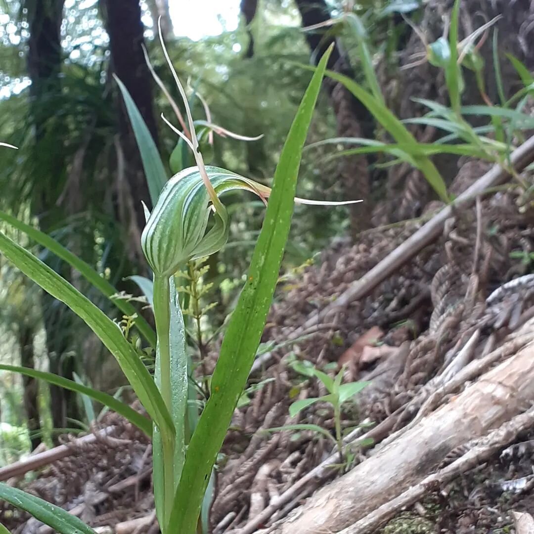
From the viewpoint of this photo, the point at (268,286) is 35.1 cm away.
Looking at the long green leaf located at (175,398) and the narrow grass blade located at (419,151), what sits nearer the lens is the long green leaf.
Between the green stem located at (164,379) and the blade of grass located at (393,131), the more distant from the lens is the blade of grass.
